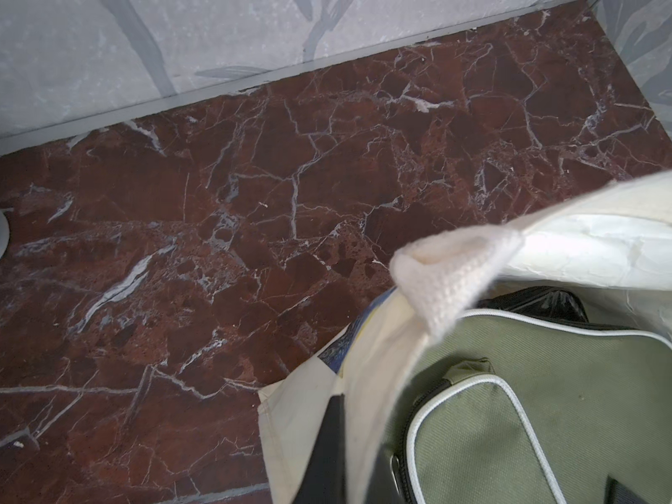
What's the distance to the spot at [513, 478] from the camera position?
About 15.4 centimetres.

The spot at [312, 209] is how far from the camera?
The camera is 37.0 centimetres from the spot at [312, 209].

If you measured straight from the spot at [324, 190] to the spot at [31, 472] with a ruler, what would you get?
It comes to 40.0 centimetres.

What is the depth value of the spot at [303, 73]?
Around 41.1 centimetres.

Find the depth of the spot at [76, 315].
Maybe 31.4 centimetres.

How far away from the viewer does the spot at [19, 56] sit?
Looks like 29.5 centimetres.

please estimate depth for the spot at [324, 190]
Somewhere near 37.8 centimetres.

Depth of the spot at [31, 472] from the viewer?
Looks like 28.3 centimetres.

